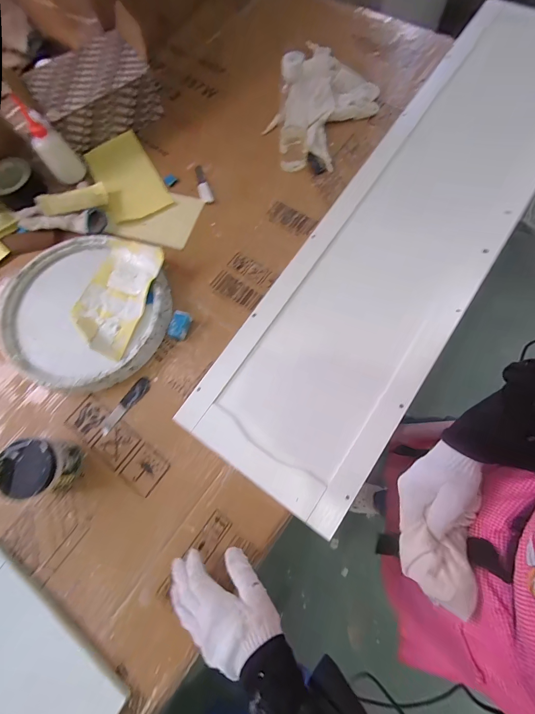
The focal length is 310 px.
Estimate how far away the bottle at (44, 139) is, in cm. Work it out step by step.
Edges: (11, 94), (83, 180)
Real size ≈ 22.9 cm
Apparent size = √((83 - 11)² + (180 - 94)²) = 112 px
Distance = focal length × real size / apparent size = 310 × 22.9 / 112 = 63.4 cm
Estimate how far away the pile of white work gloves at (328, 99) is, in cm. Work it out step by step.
Edges: (358, 73), (282, 169)
Real size ≈ 26.6 cm
Apparent size = √((358 - 282)² + (169 - 73)²) = 122 px
Distance = focal length × real size / apparent size = 310 × 26.6 / 122 = 67.6 cm
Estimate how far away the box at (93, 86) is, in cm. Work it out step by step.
Edges: (47, 118), (150, 67)
Real size ≈ 25.4 cm
Apparent size = √((150 - 47)² + (118 - 67)²) = 115 px
Distance = focal length × real size / apparent size = 310 × 25.4 / 115 = 68.5 cm
